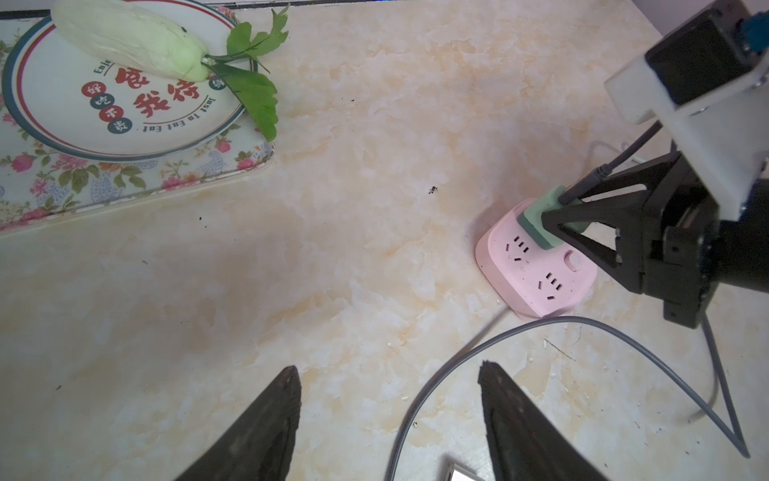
Operator: Shift the hand to face the pale vegetable at column 132, row 37: how much over and up or down?
a. right by 22.3cm and down by 12.3cm
b. right by 22.3cm and up by 12.3cm
c. left by 22.3cm and down by 12.3cm
d. left by 22.3cm and up by 12.3cm
Robot: d. left by 22.3cm and up by 12.3cm
Operator: Shift the hand to face the plate at column 97, row 109: how much over and up or down?
a. right by 26.7cm and up by 7.0cm
b. left by 26.7cm and up by 7.0cm
c. left by 26.7cm and down by 7.0cm
d. right by 26.7cm and down by 7.0cm
Robot: b. left by 26.7cm and up by 7.0cm
Operator: Suppose you drive the end effector forward by 46cm. Would you still come up short of the pale vegetable at column 132, row 37?
a. Yes
b. No
Robot: b. No
